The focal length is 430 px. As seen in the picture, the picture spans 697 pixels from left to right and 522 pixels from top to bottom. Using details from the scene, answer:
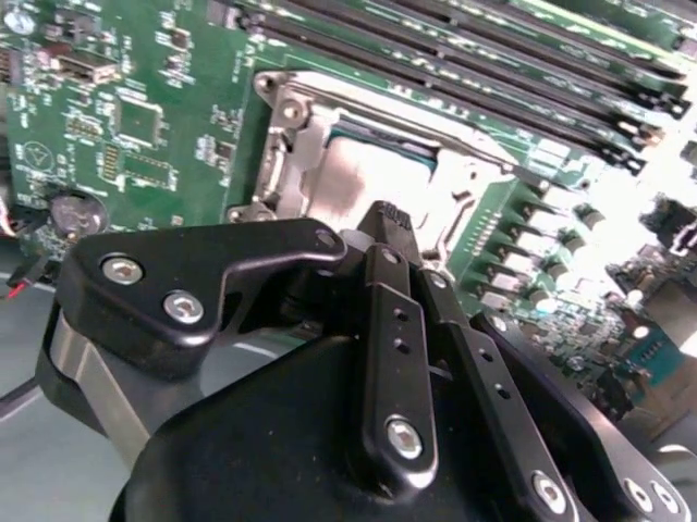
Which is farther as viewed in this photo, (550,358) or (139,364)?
(550,358)

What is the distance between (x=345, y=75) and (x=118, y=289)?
4.44 inches

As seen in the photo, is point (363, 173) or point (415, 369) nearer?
point (415, 369)

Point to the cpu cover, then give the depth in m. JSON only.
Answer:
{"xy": [463, 163], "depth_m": 0.160}

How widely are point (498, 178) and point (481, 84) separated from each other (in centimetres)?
3.7

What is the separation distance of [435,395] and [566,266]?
0.124 m

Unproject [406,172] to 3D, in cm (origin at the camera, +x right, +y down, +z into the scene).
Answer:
(2.2, -3.2, 15.9)

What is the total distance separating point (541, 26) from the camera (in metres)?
0.137

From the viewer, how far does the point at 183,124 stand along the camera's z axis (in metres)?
0.165

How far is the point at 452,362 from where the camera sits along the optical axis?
0.095 m

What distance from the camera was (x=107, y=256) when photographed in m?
0.075

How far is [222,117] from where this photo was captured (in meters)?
0.163

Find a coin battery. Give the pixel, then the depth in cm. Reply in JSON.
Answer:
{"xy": [76, 212], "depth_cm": 18.1}

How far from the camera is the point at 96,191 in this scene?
18.3 centimetres

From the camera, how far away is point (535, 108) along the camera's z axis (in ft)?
0.500

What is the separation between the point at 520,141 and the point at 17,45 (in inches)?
7.32

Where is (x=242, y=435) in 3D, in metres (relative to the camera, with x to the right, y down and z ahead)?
(-0.015, 0.025, 0.061)

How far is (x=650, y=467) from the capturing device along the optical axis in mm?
88

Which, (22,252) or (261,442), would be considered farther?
(22,252)
